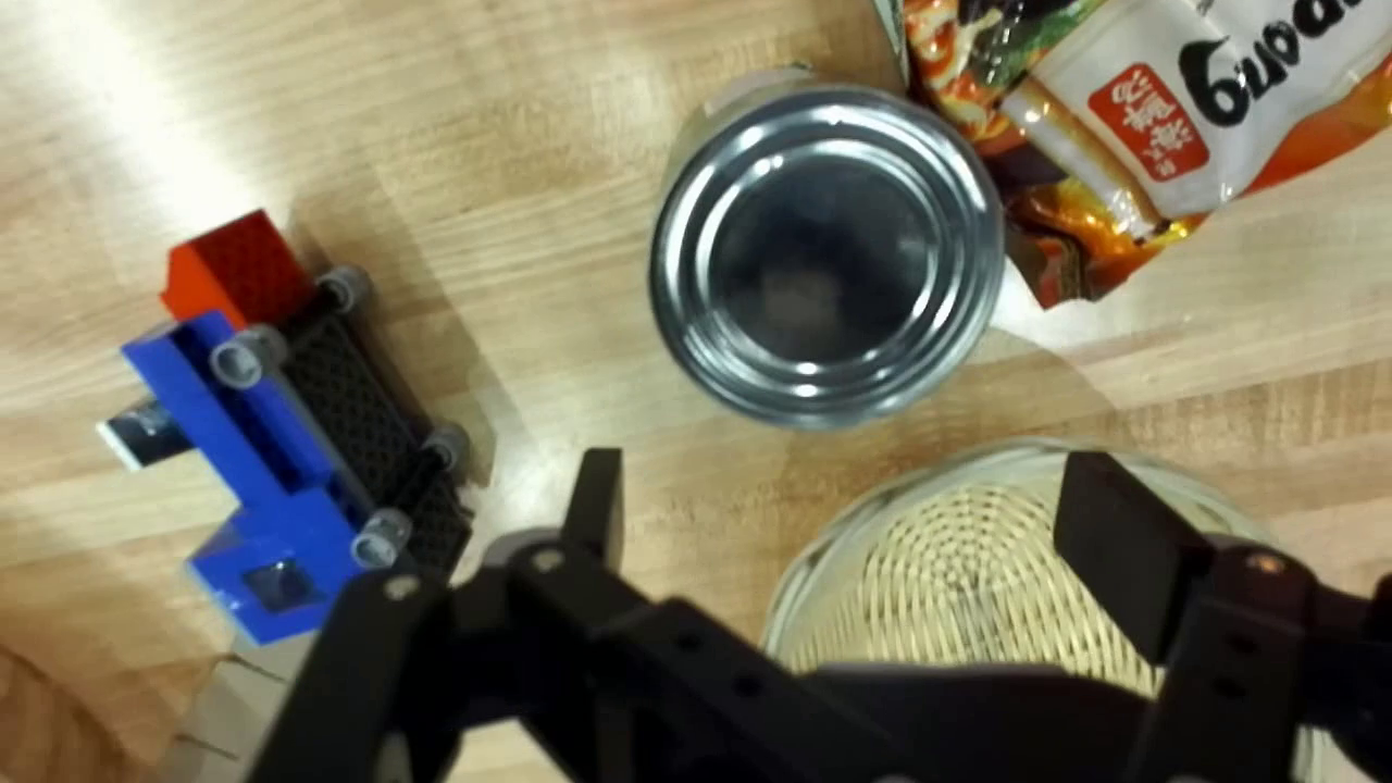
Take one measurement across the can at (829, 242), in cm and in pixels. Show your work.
True size ≈ 7.1 cm
Endpoints: (777, 425), (873, 89)
Size in the image = √((873 − 777)² + (425 − 89)²) = 349 px
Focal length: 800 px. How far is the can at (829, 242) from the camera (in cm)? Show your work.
Distance = focal length × true size ÷ size in the image = 800 × 7.1 ÷ 349 = 16.3 cm
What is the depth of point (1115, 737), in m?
0.08
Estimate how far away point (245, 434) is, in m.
0.19
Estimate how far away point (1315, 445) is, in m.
0.26
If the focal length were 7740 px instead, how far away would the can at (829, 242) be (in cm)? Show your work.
Distance = focal length × true size ÷ size in the image = 7740 × 7.1 ÷ 349 = 157.5 cm
